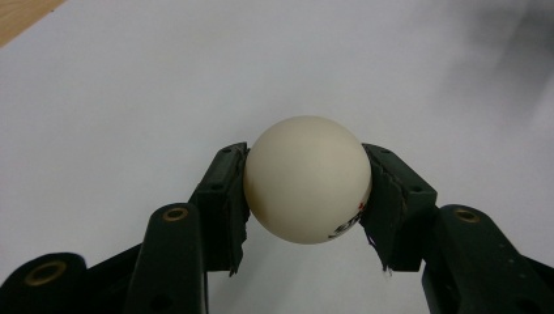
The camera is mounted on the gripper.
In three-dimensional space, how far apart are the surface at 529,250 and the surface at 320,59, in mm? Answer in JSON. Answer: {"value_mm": 204}
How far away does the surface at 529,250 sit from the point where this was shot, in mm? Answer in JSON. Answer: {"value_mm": 184}
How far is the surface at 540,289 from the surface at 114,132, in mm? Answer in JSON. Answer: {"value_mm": 246}
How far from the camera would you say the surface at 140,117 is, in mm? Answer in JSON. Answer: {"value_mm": 225}
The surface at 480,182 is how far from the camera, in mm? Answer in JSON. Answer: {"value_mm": 203}
